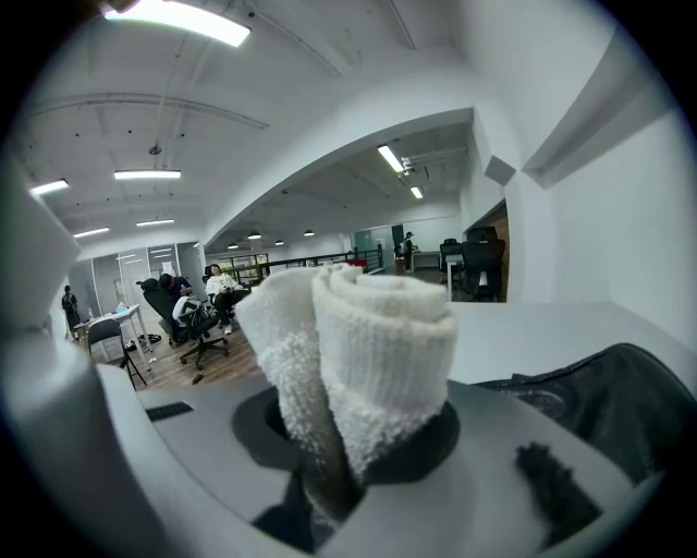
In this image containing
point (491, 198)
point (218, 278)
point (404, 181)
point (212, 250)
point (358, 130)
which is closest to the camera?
point (358, 130)

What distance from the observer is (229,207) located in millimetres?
3150

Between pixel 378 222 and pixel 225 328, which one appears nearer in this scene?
pixel 225 328

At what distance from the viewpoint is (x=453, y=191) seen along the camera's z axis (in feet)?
15.15

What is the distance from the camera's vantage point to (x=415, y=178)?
362.9cm

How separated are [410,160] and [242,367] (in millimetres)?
4248

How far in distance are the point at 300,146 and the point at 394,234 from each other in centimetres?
410.5

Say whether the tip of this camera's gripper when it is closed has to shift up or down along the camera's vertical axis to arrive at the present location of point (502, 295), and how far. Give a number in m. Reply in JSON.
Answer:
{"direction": "down", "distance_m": 0.116}

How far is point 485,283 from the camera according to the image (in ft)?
5.18

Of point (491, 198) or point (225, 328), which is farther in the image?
point (225, 328)

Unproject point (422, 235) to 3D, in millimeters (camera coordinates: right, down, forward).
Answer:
(2500, -1626, 5386)

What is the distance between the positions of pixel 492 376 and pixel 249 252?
21.399ft

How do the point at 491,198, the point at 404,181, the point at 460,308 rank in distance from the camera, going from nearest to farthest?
the point at 460,308, the point at 491,198, the point at 404,181

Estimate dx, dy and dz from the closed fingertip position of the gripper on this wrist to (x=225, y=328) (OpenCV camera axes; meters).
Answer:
(-2.079, 0.723, 2.187)

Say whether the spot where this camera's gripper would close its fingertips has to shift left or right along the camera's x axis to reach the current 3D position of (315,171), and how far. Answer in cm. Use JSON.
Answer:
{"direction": "left", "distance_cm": 46.5}

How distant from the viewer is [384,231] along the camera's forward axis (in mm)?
5163

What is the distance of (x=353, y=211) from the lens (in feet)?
17.63

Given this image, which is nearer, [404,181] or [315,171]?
[315,171]

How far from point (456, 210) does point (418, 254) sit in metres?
2.02

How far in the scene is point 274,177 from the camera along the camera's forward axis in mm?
2082

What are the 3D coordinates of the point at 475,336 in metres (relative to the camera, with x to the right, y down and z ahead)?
(0.288, 0.125, 0.316)

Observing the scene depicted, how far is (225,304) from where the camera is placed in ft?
8.05

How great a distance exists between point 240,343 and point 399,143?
4.53m

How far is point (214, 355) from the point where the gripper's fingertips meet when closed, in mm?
2408

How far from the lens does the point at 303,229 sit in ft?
17.50

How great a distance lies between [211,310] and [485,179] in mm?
4000

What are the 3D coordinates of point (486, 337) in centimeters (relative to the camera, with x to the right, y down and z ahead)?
(30.9, 12.6, 30.1)
